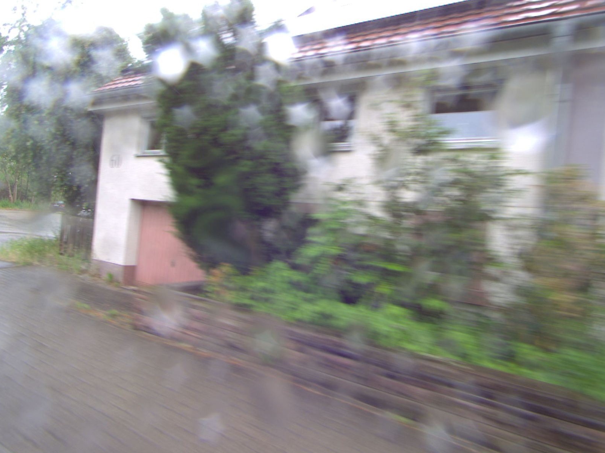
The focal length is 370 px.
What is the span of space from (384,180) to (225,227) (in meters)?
2.01

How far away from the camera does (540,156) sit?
15.3ft

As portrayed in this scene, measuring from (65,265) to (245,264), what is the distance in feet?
21.5

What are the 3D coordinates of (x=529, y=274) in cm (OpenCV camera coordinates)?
(229, 46, 386)

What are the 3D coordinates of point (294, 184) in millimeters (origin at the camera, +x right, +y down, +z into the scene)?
(-110, -515, 4745)

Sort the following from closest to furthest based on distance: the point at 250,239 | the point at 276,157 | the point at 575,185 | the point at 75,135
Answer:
the point at 575,185 < the point at 276,157 < the point at 250,239 < the point at 75,135

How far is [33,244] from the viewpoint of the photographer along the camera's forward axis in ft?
29.2

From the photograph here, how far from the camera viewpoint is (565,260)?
329 cm

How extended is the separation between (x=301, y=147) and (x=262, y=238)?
1300 mm

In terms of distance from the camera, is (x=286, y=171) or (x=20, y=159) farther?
(x=20, y=159)

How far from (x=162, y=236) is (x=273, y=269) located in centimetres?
460

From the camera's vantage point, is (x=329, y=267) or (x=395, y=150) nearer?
(x=329, y=267)

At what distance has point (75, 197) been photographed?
10.3 metres

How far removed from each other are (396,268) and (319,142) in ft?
5.63

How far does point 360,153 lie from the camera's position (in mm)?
5749

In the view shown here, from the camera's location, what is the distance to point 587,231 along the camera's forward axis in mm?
3804

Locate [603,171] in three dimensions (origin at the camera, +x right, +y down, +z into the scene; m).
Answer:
(3.31, -0.58, 4.29)

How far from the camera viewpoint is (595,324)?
9.95 ft

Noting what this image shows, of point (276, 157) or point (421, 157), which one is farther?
point (276, 157)

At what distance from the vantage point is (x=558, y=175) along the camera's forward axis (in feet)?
14.2

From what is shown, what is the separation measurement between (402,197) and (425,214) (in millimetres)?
512

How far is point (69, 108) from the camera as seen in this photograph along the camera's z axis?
923 centimetres

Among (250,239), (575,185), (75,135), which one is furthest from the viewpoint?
(75,135)
